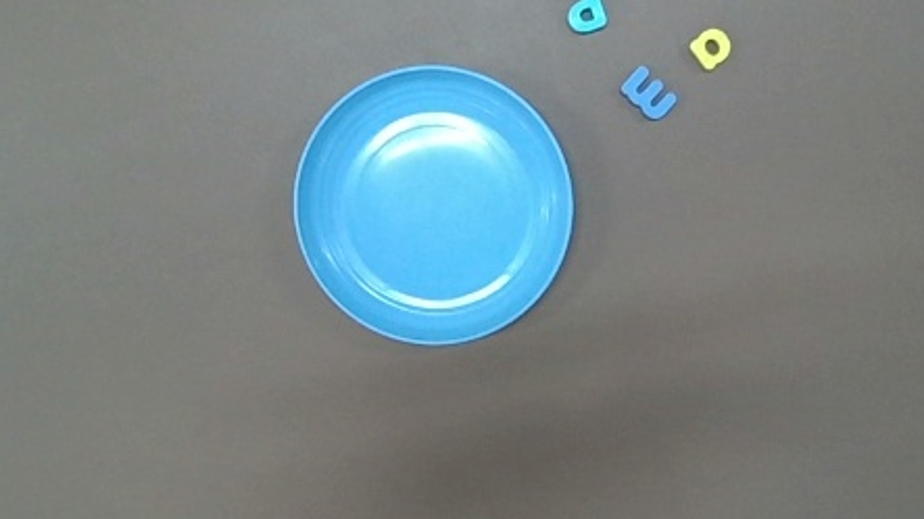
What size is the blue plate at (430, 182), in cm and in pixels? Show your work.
True size ≈ 19.7 cm
Edge pixels: (335, 106), (531, 302)
Size in the image = √((531 − 335)² + (302 − 106)²) = 277 px
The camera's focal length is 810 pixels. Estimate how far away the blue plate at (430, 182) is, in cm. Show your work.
Depth = focal length × true size / size in the image = 810 × 19.7 / 277 = 57.6 cm
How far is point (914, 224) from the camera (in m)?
0.596
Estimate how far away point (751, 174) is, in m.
0.591
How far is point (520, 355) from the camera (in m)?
0.613
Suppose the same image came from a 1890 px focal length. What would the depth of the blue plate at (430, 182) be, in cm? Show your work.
Depth = focal length × true size / size in the image = 1890 × 19.7 / 277 = 134.4 cm
